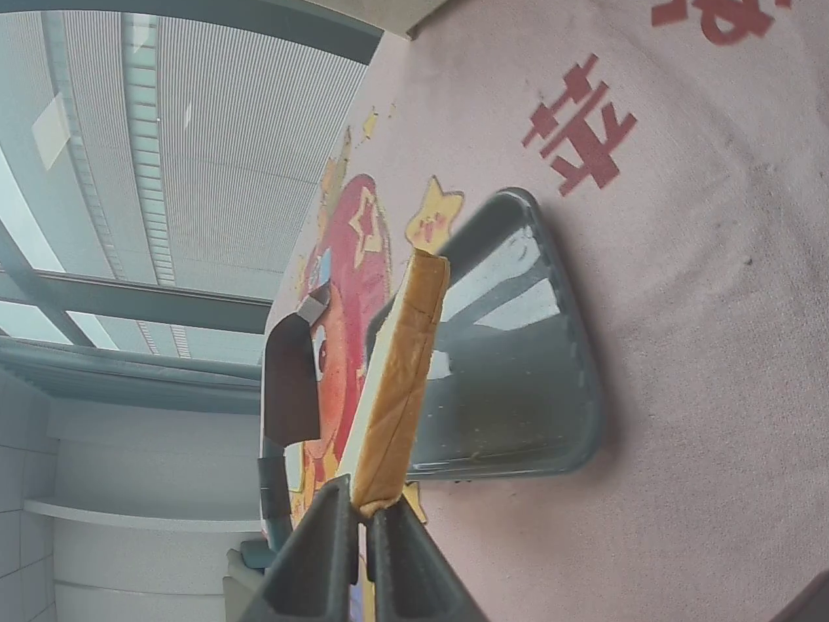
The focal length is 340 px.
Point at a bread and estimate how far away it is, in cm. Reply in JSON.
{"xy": [385, 427], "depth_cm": 8.0}
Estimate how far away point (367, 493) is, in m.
0.075
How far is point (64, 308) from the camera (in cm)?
141.1
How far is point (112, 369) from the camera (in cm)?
192.6
